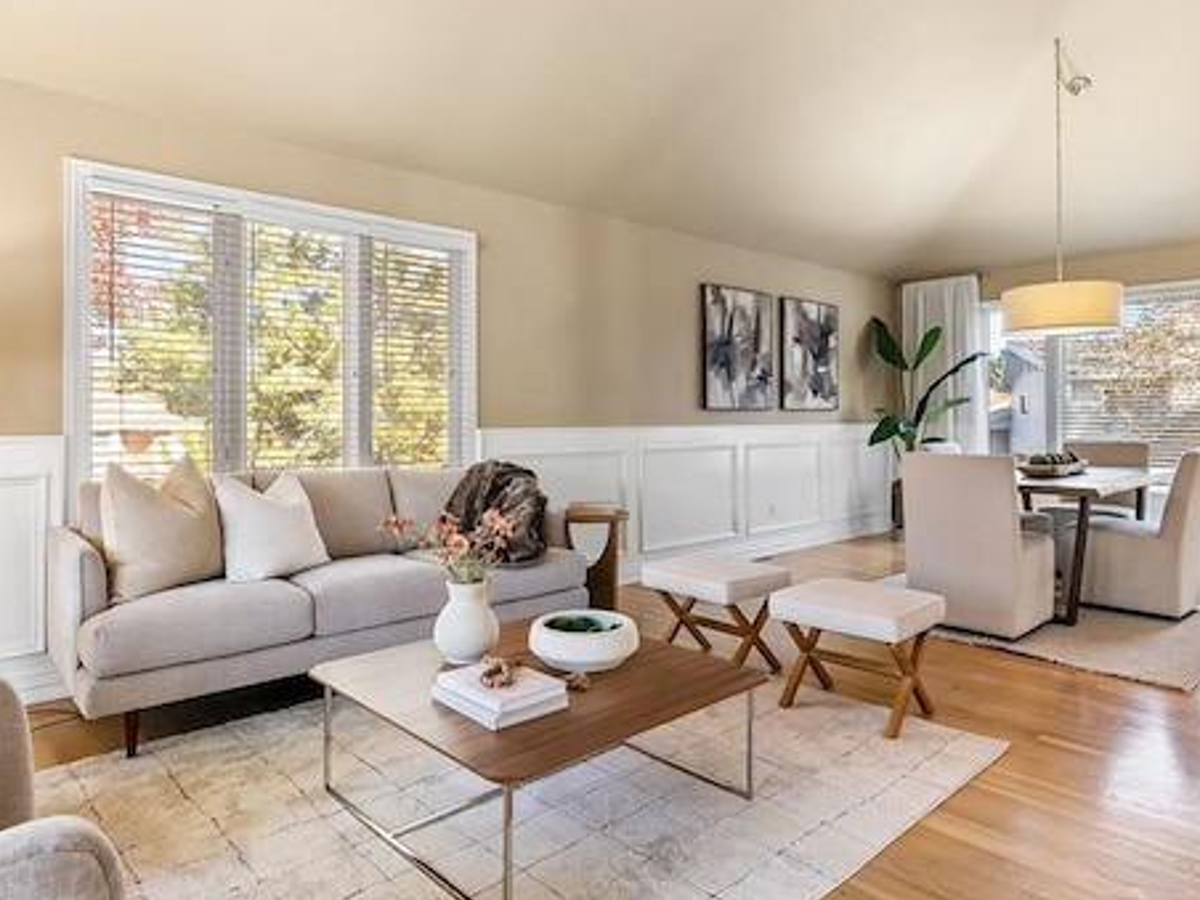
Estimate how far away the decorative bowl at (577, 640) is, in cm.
217.6
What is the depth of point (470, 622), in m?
2.209
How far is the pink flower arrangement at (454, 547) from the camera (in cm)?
220.7
